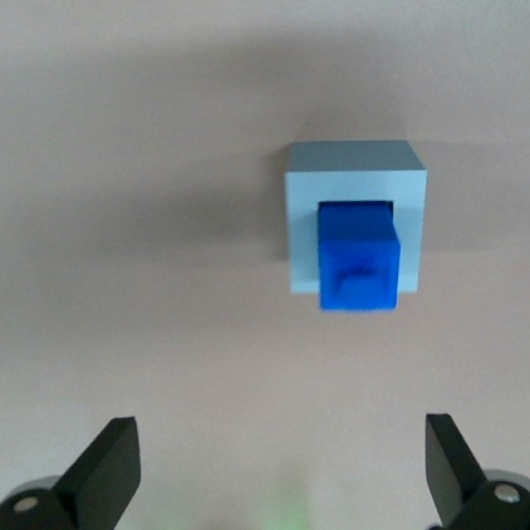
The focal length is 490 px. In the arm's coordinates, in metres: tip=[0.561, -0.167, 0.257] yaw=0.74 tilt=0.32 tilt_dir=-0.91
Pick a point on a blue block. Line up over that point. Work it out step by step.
Blue block: at (359, 248)
Spot straight below the gripper: (309, 202)
Offset right in the image ~ 0.031 m
Offset up in the image ~ -0.008 m
Image right, in the arm's axes = (cos(yaw), sin(yaw)) = (cos(0.74), sin(0.74)) = (0.738, 0.674)
Image up, in the arm's axes = (-sin(yaw), cos(yaw)) = (-0.674, 0.738)
Move = offset right * image right + offset up * image up = 0.031 * (0.738, 0.674) + (-0.008) * (-0.674, 0.738) = (0.028, 0.015) m
Goal = tip + move = (0.561, -0.167) + (0.028, 0.015) = (0.589, -0.152) m
Length of the move = sqrt(0.028**2 + 0.015**2) = 0.032 m
Lined up already (within 0.02 m)? 0.032 >= 0.02, so no
